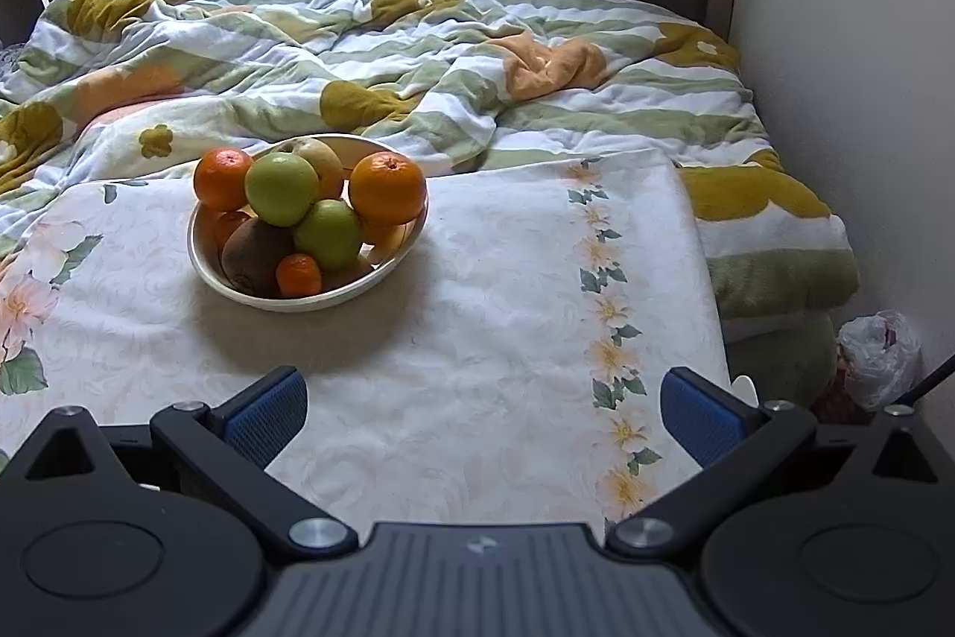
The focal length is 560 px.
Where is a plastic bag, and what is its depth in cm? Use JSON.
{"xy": [879, 346], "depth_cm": 66.0}
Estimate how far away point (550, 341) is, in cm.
38.1
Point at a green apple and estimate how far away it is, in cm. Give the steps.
Position in the image: (278, 184)
Opposite edges: (259, 217), (301, 158)
Span in pixels = √((301 - 259)² + (217 - 158)²) = 72 px
Physical span ≈ 5.2 cm
Distance from the camera = focal length × physical span / span in pixels = 560 × 5.2 / 72 = 40.4 cm
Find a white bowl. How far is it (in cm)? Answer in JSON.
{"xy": [220, 284], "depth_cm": 36.9}
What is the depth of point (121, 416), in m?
0.32
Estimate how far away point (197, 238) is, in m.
0.41
